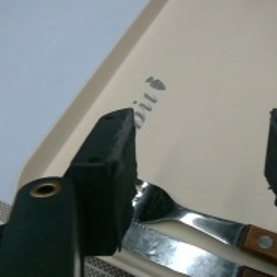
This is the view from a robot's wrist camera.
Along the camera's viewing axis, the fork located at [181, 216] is 0.17 m out.
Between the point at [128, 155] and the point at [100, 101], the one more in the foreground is the point at [128, 155].
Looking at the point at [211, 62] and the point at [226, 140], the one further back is the point at [211, 62].
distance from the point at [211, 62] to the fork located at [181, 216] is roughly 0.12 m
